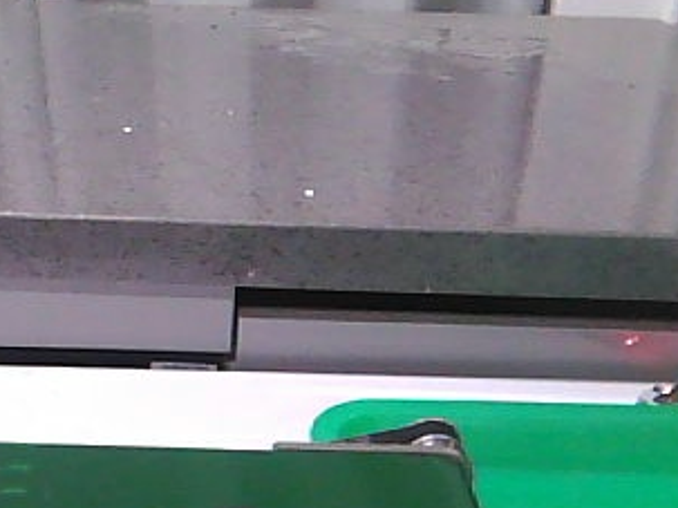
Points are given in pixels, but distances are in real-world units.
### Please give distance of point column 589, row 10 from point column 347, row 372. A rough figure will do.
703 millimeters

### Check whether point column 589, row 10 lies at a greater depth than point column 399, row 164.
yes

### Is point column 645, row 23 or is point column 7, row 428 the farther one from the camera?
point column 645, row 23

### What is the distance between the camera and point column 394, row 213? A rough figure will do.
628 millimeters

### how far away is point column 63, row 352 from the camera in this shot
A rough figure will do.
627 millimeters

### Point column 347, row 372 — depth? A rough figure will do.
652 millimeters

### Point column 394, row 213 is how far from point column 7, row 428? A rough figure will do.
243 millimeters

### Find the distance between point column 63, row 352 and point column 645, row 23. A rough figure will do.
796 millimeters

